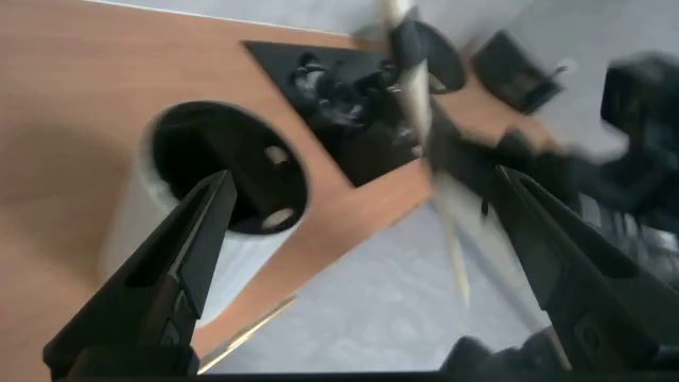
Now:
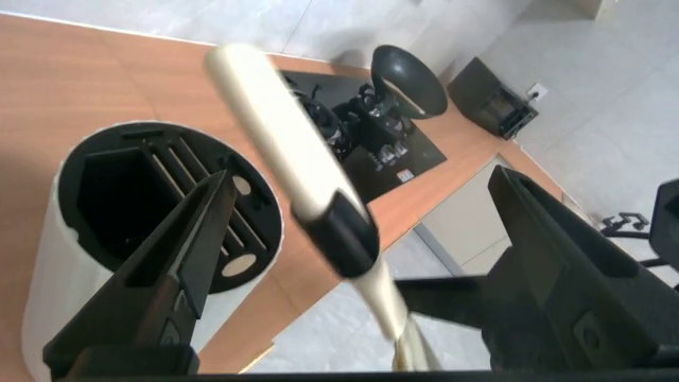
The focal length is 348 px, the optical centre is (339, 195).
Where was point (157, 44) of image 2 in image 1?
[189, 21]
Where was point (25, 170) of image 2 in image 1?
[88, 138]
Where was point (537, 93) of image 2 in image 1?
[564, 68]
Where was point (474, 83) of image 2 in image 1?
[498, 56]
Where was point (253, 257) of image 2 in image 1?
[290, 211]
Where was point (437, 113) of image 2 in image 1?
[456, 88]
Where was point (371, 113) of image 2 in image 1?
[391, 88]
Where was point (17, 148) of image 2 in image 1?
[80, 119]
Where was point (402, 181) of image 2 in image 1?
[418, 155]
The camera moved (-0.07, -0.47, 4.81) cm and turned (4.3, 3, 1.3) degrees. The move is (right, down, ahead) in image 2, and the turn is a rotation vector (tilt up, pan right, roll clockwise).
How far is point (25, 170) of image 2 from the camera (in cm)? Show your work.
In image 1: (88, 138)
Lens distortion: small
Corrected for the turn = (88, 138) rotated by (-4.3, -3, -1.3) degrees = (61, 169)
Disparity in x = 61 - 25 = 36 px
Pixels from centre = 61 - 339 = -278 px
Depth = (focal length · move right - pixels from centre · move ahead) / disparity = (348 · (-0.07) - (-278) · 4.81) / 36 = (-24.36 - (-1337.18)) / 36 = 1312.82 / 36 = 36.5 cm
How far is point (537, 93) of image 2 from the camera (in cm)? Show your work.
In image 1: (564, 68)
Lens distortion: small
Corrected for the turn = (564, 68) rotated by (-4.3, -3, -1.3) degrees = (532, 96)
Disparity in x = 532 - 537 = -5 px, too small to triangulate
Depth by eye ≈ 172.8 cm
